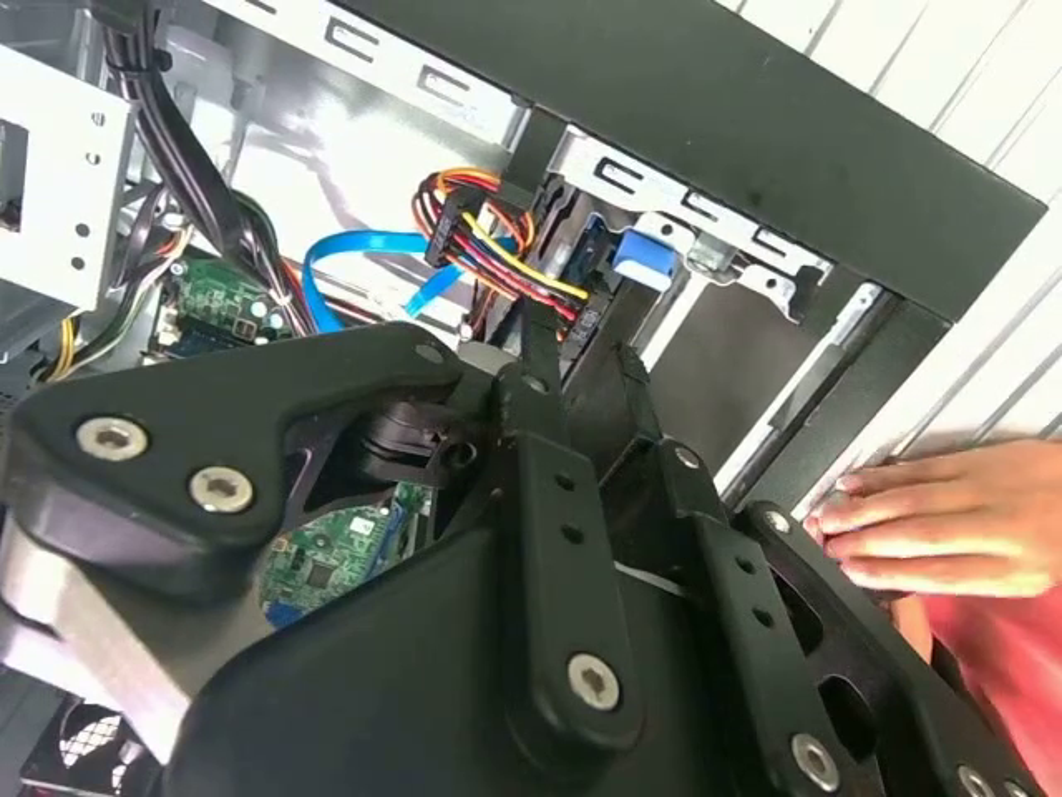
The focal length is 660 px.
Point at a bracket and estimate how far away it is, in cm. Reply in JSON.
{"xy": [646, 253], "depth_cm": 18.8}
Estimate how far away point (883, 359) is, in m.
0.19
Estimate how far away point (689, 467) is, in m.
0.12
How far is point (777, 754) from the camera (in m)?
0.06
